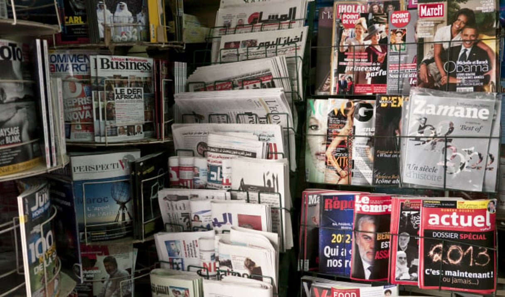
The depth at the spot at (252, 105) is 2.17 meters.
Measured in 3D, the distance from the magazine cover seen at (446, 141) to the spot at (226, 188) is 0.68 meters.
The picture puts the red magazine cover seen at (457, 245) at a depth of 2.05 meters.
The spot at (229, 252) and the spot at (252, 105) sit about 0.46 meters from each other.
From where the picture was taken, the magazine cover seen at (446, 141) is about 2.05 meters away.
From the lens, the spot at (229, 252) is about 2.08 meters away.
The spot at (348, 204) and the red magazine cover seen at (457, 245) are 0.34 meters apart.
